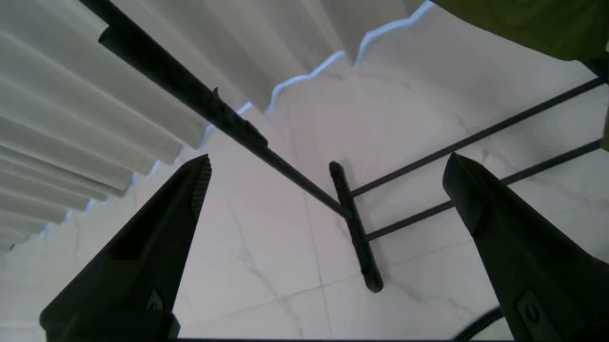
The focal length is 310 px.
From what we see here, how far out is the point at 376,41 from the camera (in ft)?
3.80

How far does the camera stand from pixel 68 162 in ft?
4.48

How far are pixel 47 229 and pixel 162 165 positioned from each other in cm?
93.2

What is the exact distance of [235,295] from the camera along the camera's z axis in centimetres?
100.7

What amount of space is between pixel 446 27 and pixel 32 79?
55.07 inches

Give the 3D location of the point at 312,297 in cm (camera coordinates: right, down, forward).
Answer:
(2.8, 35.7, 87.8)

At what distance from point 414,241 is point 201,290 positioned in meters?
0.74

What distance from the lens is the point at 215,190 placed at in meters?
1.25

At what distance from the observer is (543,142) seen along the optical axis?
29.48 inches

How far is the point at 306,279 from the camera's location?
35.86 inches

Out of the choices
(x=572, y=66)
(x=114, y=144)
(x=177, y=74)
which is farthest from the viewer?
(x=114, y=144)

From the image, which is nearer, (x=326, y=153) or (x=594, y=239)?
(x=594, y=239)

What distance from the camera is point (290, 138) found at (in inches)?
46.08

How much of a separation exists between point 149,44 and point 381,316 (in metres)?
0.76

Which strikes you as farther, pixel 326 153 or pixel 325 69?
pixel 325 69

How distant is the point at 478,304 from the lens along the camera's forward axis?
0.69 meters

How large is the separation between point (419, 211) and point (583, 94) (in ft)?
1.57

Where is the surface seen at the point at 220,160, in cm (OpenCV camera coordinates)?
(-34.8, -5.1, 131.5)

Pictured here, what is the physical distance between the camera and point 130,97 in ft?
3.80

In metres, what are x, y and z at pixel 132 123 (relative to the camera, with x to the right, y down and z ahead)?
(-0.697, -0.198, 1.266)

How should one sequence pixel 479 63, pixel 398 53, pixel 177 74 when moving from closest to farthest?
pixel 177 74
pixel 479 63
pixel 398 53

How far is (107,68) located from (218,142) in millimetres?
489

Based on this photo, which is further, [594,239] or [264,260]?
[264,260]
